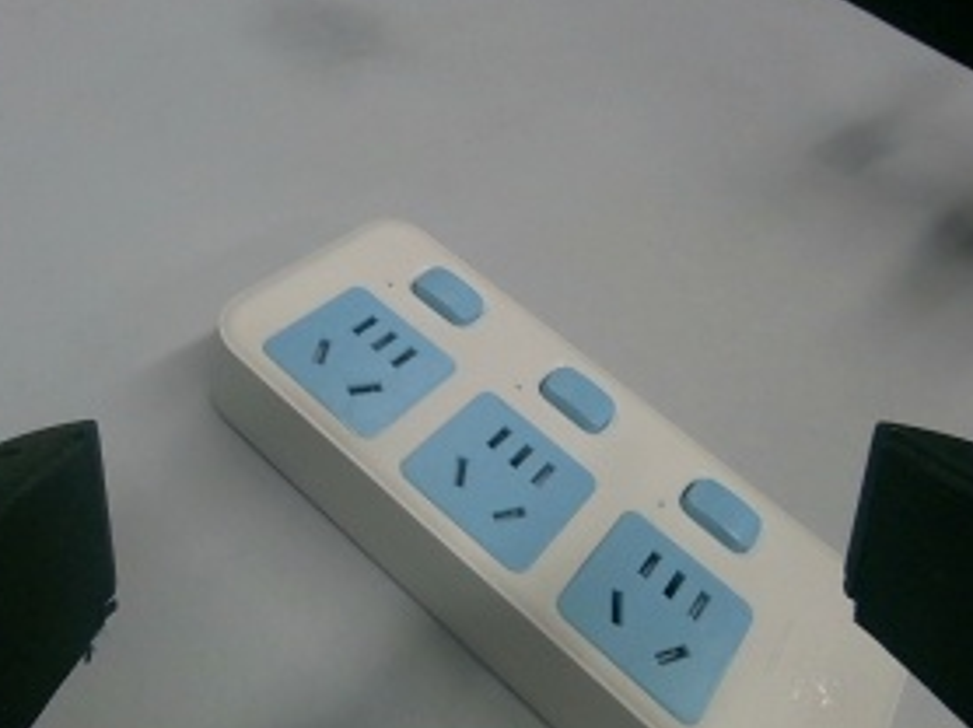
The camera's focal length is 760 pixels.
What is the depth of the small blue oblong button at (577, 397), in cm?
18.7
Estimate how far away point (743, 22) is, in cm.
44.2
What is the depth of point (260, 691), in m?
0.16
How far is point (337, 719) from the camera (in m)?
0.16
